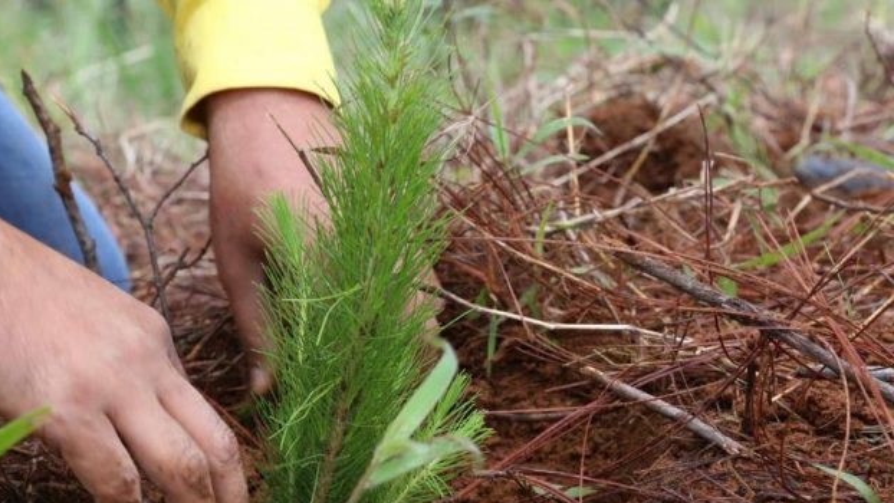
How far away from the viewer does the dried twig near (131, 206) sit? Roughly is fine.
0.81 meters.
